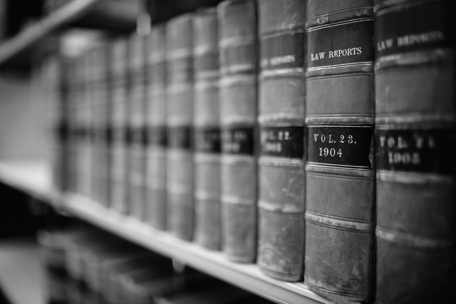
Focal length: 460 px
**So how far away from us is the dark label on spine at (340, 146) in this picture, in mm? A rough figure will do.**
Somewhere near 350 millimeters.

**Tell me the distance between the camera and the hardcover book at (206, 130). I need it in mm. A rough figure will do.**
The hardcover book at (206, 130) sits about 455 millimeters away.

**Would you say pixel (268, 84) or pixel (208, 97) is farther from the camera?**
Pixel (208, 97) is further away.

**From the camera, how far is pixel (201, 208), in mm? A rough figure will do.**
Looks like 463 millimeters.

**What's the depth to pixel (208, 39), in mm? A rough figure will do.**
Close to 453 millimeters.

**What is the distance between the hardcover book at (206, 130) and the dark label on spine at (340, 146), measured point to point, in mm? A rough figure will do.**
151 millimeters

